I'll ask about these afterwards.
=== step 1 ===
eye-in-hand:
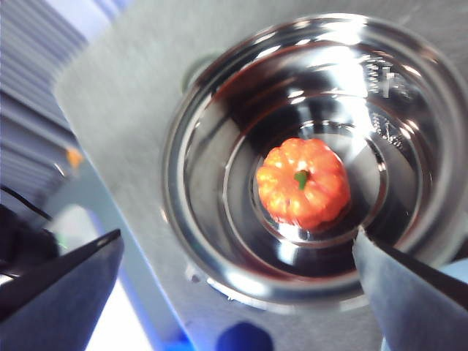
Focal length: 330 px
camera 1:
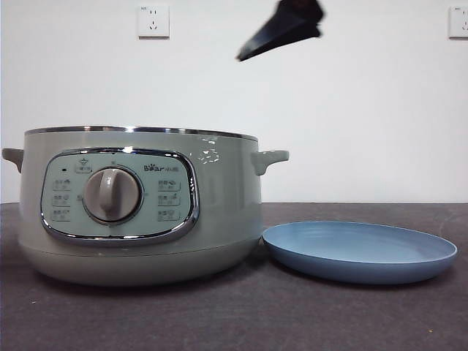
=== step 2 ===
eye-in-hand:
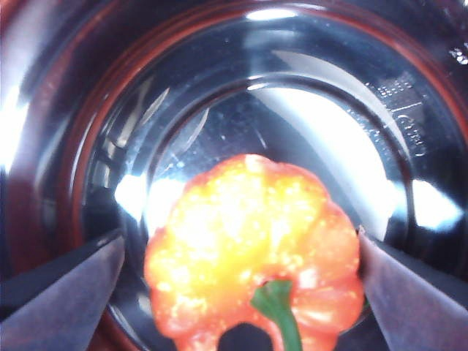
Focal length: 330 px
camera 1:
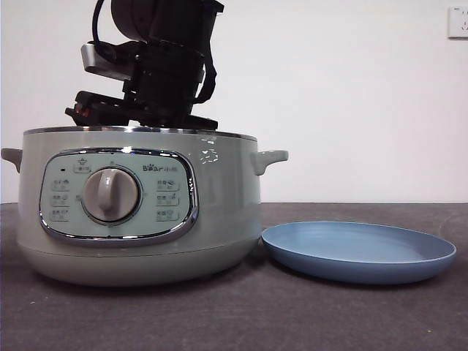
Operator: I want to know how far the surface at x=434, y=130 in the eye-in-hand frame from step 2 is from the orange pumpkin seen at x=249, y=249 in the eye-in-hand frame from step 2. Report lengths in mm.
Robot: distance from the surface at x=434, y=130 in the eye-in-hand frame from step 2 to the orange pumpkin seen at x=249, y=249 in the eye-in-hand frame from step 2 is roughly 102 mm
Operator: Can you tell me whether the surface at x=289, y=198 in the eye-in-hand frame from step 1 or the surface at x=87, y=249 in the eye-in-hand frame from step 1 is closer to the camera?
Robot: Comparing how far the surface at x=289, y=198 in the eye-in-hand frame from step 1 and the surface at x=87, y=249 in the eye-in-hand frame from step 1 are from the camera, the nearer is the surface at x=87, y=249 in the eye-in-hand frame from step 1.
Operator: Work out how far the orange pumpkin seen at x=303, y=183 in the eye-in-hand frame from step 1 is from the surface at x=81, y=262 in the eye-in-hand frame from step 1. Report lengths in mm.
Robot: The distance from the orange pumpkin seen at x=303, y=183 in the eye-in-hand frame from step 1 to the surface at x=81, y=262 in the eye-in-hand frame from step 1 is 199 mm.
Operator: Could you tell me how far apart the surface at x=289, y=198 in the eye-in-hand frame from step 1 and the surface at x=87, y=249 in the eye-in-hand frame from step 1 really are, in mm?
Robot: Going straight from the surface at x=289, y=198 in the eye-in-hand frame from step 1 to the surface at x=87, y=249 in the eye-in-hand frame from step 1 covers 190 mm.
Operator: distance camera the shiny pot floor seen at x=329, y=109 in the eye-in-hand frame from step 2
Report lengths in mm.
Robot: Relative to the camera, the shiny pot floor seen at x=329, y=109 in the eye-in-hand frame from step 2 sits at a depth of 158 mm.
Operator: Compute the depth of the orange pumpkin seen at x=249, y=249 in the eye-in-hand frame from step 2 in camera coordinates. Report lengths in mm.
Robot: Seen from the camera, the orange pumpkin seen at x=249, y=249 in the eye-in-hand frame from step 2 lies at a depth of 98 mm.
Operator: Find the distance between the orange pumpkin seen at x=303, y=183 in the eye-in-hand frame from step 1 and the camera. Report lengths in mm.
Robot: The camera sees the orange pumpkin seen at x=303, y=183 in the eye-in-hand frame from step 1 at a depth of 261 mm.
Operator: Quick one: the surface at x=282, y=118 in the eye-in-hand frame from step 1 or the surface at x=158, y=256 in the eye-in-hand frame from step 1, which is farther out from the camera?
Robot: Of the surface at x=158, y=256 in the eye-in-hand frame from step 1 and the surface at x=282, y=118 in the eye-in-hand frame from step 1, the one farther from the camera is the surface at x=158, y=256 in the eye-in-hand frame from step 1.
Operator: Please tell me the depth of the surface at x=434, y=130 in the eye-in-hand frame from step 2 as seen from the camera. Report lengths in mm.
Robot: The distance from the camera to the surface at x=434, y=130 in the eye-in-hand frame from step 2 is 144 mm.
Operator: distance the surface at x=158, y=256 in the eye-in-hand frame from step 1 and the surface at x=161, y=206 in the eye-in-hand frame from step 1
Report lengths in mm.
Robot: The estimated distance from the surface at x=161, y=206 in the eye-in-hand frame from step 1 to the surface at x=158, y=256 in the eye-in-hand frame from step 1 is 66 mm.
